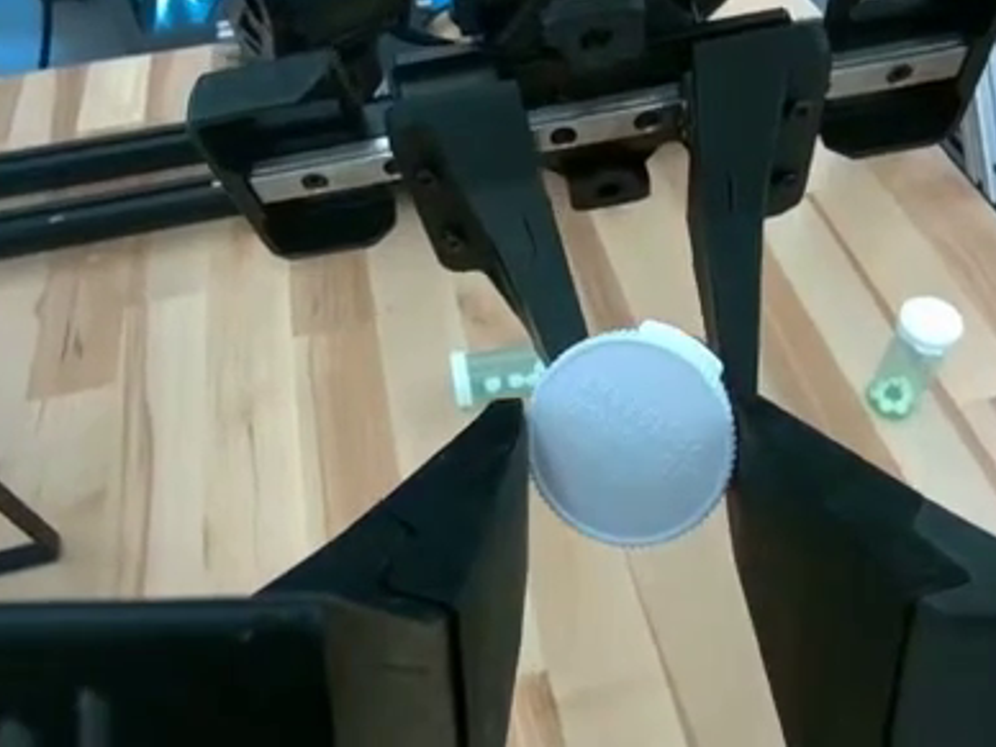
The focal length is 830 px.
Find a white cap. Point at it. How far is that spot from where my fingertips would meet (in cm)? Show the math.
Where the fingertips would meet: at (622, 438), depth ≈ 11.0 cm
White cap: at (630, 427), depth ≈ 9.7 cm
Forward = object depth - fingertip depth = 9.7 - 11.0 = -1.3 cm
Right of the fingertips ≈ 0.0 cm
Down from the fingertips ≈ -0.3 cm
Straight-line distance = √(forward² + right² + down²) = √((-1.3)² + 0.0² + (-0.3)²) = 1.3 cm
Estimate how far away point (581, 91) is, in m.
0.194
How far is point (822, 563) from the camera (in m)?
0.075
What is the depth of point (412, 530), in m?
0.069
